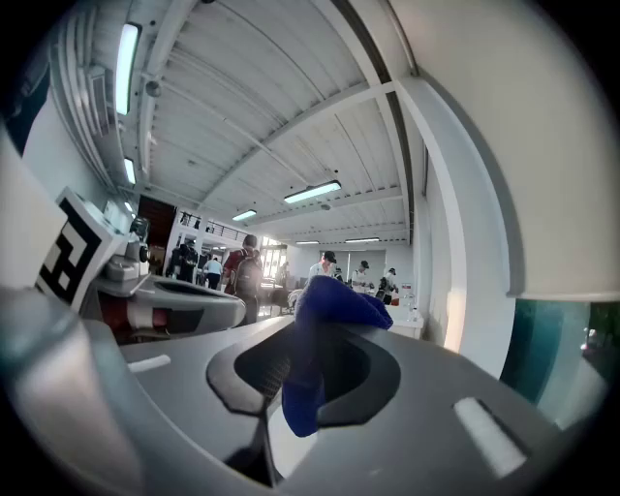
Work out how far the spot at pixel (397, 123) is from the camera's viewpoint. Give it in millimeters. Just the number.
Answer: 1193
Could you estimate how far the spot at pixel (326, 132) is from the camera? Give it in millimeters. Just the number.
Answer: 1594
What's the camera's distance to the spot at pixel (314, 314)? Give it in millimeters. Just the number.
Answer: 89
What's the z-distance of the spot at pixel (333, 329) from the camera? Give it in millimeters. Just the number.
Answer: 79
